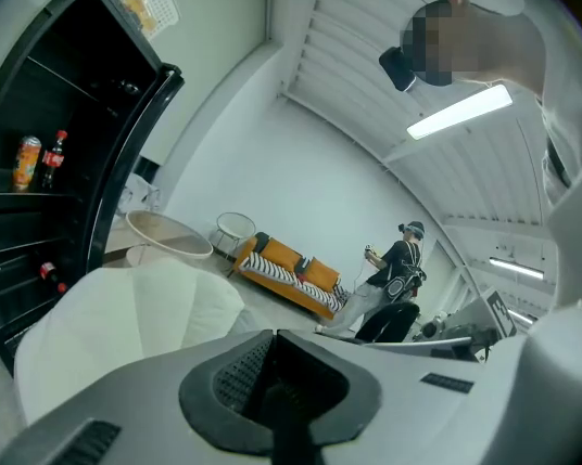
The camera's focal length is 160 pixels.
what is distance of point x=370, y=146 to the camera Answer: The camera is 98.3 inches from point x=370, y=146.
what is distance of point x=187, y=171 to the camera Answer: The camera is 50.6 inches from point x=187, y=171.
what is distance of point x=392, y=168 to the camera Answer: The camera is 100.6 inches from point x=392, y=168.
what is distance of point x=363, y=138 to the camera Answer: The camera is 97.3 inches from point x=363, y=138.
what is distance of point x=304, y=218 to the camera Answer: The camera is 99.5 inches from point x=304, y=218.
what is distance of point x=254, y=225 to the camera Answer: The camera is 91.6 inches from point x=254, y=225.
